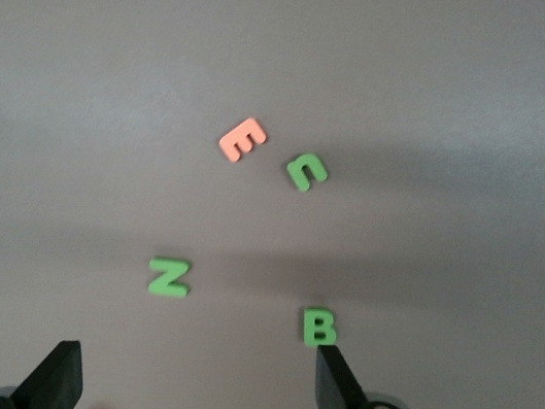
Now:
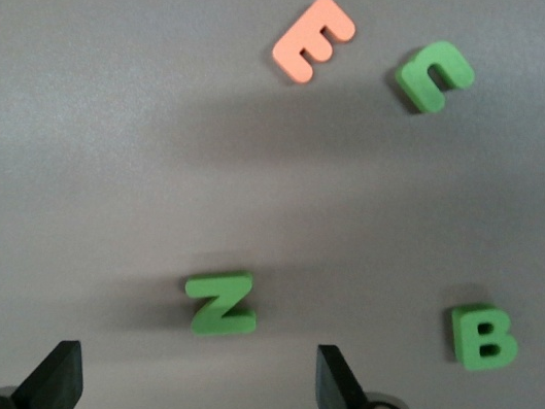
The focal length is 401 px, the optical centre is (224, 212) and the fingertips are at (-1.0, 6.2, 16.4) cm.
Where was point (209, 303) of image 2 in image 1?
[161, 275]
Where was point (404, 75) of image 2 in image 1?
[288, 168]
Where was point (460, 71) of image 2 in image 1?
[319, 171]
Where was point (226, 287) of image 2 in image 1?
[172, 268]
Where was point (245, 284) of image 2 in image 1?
[184, 268]
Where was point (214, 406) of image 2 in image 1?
[154, 340]
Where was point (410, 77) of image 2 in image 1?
[292, 169]
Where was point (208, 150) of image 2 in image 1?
[175, 186]
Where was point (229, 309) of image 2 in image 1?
[172, 281]
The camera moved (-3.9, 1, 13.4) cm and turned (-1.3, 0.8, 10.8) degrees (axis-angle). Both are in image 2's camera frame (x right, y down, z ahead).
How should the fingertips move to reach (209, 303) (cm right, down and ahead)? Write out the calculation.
Match in image 1: (161, 275)
Lens distortion: small
Corrected for the turn = (161, 275) rotated by (1.3, -0.8, -10.8) degrees = (168, 277)
Parallax in x = 168 − 209 = -41 px
Pixels from centre = 168 − 224 = -56 px
Depth = (focal length × move right − pixels from centre × move ahead) ÷ parallax = (401 × (-3.9) − (-56) × 13.4) ÷ (-41) = (-1563.9 − (-750.4)) ÷ (-41) = -813.5 ÷ (-41) = 19.8 cm
Right of the camera = (x − centre x) × depth ÷ focal length = (209 − 224) × 19.8 ÷ 401 = -0.7 cm
Down from the camera = (y − centre y) × depth ÷ focal length = (303 − 212) × 19.8 ÷ 401 = 4.5 cm
Offset = (right, down, depth) − fingertips = (-0.7, 4.5, 19.8) − (-1.0, 6.2, 16.4) = (0.3, -1.7, 3.4) cm
Between the fingers? no
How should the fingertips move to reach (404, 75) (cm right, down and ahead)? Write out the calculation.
Match in image 1: (288, 168)
Lens distortion: small
Corrected for the turn = (288, 168) rotated by (1.3, -0.8, -10.8) degrees = (272, 148)
Parallax in x = 272 − 404 = -132 px
Pixels from centre = 272 − 224 = 48 px
Depth = (focal length × move right − pixels from centre × move ahead) ÷ parallax = (401 × (-3.9) − 48 × 13.4) ÷ (-132) = (-1563.9 − 643.2) ÷ (-132) = -2207.1 ÷ (-132) = 16.7 cm
Right of the camera = (x − centre x) × depth ÷ focal length = (404 − 224) × 16.7 ÷ 401 = 7.5 cm
Down from the camera = (y − centre y) × depth ÷ focal length = (75 − 212) × 16.7 ÷ 401 = -5.7 cm
Offset = (right, down, depth) − fingertips = (7.5, -5.7, 16.7) − (-1.0, 6.2, 16.4) = (8.5, -11.9, 0.3) cm
Between the fingers? no
